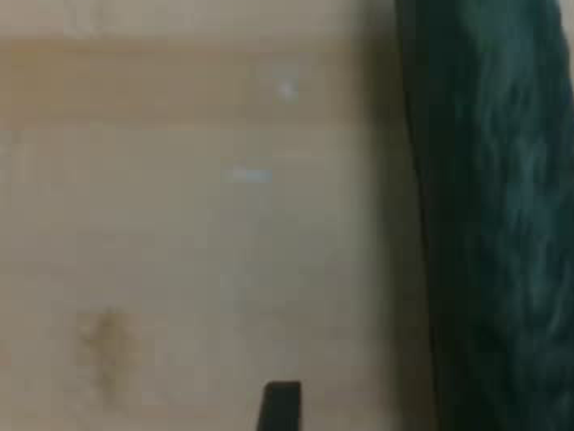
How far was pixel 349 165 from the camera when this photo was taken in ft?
0.807

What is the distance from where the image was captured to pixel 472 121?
0.657 ft

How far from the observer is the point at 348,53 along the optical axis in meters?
0.254

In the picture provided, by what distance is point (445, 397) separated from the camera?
19.9cm

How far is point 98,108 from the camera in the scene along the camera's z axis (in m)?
0.255

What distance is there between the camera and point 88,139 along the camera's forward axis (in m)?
0.253

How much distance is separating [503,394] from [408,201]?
0.222 ft

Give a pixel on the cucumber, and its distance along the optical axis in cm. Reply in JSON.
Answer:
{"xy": [504, 250], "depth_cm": 19.2}

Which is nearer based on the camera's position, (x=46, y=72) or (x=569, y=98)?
(x=569, y=98)

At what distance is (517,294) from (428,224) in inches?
1.10

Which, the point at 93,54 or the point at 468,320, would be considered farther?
the point at 93,54

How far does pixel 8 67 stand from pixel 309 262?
9.3 centimetres

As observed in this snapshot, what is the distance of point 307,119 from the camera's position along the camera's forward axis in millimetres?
250

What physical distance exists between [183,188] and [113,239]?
0.069 ft

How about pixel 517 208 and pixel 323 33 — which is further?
pixel 323 33

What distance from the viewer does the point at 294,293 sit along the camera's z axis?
23.9 centimetres

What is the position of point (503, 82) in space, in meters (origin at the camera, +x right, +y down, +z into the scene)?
(0.044, -0.027, 0.200)

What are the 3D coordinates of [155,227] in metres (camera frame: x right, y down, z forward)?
(-0.032, 0.003, 0.246)
